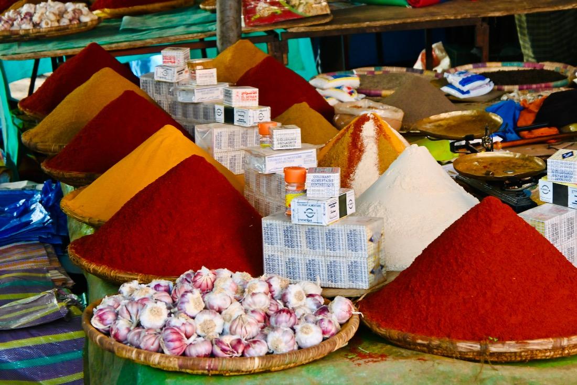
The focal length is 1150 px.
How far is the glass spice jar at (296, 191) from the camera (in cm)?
248.0
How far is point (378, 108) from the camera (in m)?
3.643
